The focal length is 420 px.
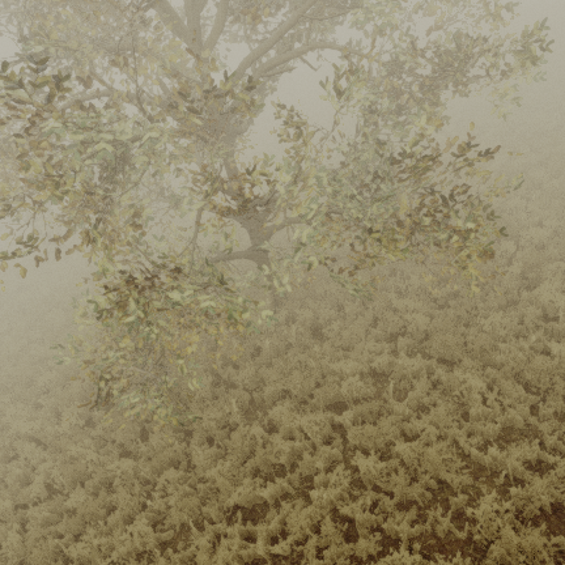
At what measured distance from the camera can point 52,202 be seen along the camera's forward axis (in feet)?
18.2

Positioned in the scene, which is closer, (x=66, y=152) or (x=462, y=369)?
(x=66, y=152)

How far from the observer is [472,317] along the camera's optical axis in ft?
31.4

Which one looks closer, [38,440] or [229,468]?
[229,468]

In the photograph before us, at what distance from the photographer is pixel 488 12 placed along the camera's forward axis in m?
9.20

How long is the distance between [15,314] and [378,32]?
49.0 ft

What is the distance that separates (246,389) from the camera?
9453mm

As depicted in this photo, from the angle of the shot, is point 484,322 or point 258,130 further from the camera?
point 258,130

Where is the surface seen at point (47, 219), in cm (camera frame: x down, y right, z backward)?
(-304, -1162, -2048)

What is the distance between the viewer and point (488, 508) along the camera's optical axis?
544 cm

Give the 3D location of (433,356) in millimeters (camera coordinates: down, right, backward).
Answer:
(1574, 3107, -8717)

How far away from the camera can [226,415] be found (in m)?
8.91

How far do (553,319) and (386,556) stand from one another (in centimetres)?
620

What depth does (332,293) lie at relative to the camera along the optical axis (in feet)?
36.4

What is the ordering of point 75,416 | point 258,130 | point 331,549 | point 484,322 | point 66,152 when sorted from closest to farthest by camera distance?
point 66,152, point 331,549, point 484,322, point 75,416, point 258,130

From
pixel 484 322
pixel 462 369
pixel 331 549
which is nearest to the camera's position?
pixel 331 549

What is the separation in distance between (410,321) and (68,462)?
810 centimetres

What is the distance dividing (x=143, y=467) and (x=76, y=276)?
12253 millimetres

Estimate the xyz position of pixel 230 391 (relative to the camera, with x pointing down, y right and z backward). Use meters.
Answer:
(2.51, -1.19, -9.24)

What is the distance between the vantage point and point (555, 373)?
25.3 feet

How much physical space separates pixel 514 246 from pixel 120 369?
9482 mm

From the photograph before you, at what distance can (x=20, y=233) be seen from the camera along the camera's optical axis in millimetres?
26562
